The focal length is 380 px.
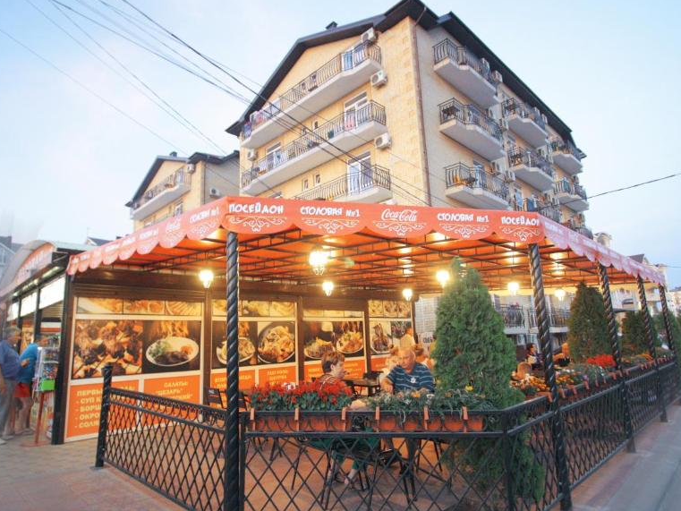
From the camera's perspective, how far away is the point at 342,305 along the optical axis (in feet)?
41.2

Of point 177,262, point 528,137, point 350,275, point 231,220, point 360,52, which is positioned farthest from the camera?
point 528,137

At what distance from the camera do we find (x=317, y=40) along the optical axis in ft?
69.1

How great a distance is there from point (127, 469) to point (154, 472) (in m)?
0.47

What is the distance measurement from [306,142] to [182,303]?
45.1ft

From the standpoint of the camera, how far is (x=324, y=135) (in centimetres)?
1959

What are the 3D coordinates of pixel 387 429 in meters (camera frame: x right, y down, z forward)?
(0.45, 1.63, 3.48)

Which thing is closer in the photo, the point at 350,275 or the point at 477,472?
the point at 477,472

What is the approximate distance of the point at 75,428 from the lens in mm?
7472

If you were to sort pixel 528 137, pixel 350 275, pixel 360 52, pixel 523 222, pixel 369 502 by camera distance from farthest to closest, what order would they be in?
pixel 528 137 → pixel 360 52 → pixel 350 275 → pixel 523 222 → pixel 369 502

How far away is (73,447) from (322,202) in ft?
21.9

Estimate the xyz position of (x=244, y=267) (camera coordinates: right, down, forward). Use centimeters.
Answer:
(-217, 28, 881)

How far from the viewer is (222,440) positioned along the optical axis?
368 cm

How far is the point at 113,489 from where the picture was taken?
492cm

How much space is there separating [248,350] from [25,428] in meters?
4.89

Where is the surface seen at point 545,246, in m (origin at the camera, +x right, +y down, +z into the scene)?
(3.73, -0.16, 6.76)

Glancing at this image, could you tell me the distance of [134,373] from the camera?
819 centimetres

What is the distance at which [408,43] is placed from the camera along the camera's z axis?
56.0 feet

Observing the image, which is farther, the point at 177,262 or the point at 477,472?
the point at 177,262

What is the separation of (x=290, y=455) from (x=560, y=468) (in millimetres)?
4178

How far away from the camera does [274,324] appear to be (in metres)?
10.8

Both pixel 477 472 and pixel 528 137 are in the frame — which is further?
pixel 528 137

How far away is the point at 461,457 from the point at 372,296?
9.89 metres
